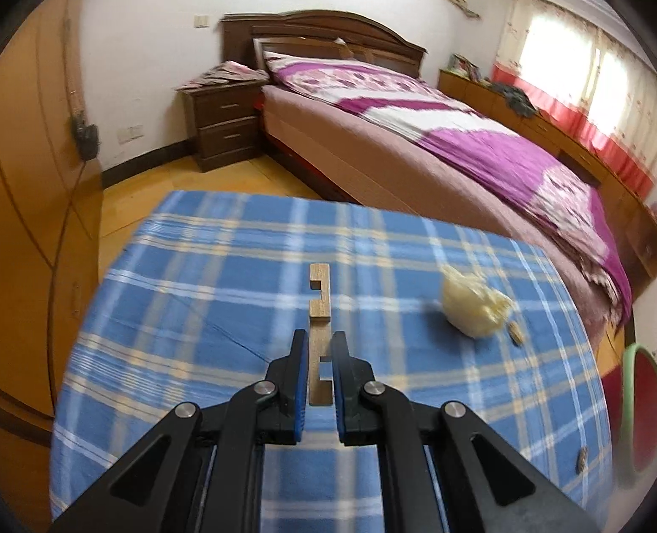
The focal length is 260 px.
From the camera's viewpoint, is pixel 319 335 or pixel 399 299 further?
pixel 399 299

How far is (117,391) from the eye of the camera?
122mm

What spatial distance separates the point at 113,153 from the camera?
111.2cm

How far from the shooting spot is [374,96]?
113.9 centimetres

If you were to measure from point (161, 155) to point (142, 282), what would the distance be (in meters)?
1.688

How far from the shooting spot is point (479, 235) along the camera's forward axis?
0.304 metres

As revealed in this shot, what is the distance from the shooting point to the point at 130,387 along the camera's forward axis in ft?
0.420

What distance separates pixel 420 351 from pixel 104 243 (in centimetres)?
139.7

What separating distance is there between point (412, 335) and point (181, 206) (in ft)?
0.896

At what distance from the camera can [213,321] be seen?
177 millimetres

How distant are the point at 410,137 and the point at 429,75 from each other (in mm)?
2606

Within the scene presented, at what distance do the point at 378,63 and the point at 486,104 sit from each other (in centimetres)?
141.4

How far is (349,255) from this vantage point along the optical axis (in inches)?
9.53

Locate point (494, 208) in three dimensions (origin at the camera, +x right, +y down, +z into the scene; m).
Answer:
(0.467, -0.167, 0.613)

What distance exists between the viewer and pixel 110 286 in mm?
171

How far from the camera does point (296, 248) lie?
238mm

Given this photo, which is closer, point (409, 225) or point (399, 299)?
point (399, 299)

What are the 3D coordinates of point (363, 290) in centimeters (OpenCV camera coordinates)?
(3.0, 2.0, 21.7)

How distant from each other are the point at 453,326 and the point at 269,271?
0.167m

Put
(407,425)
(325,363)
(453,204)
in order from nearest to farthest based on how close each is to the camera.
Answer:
(407,425) < (325,363) < (453,204)

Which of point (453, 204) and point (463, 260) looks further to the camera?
point (453, 204)

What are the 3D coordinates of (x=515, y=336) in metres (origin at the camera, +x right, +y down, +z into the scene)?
(0.183, 0.067, 0.199)

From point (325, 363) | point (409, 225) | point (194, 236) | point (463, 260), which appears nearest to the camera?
point (325, 363)
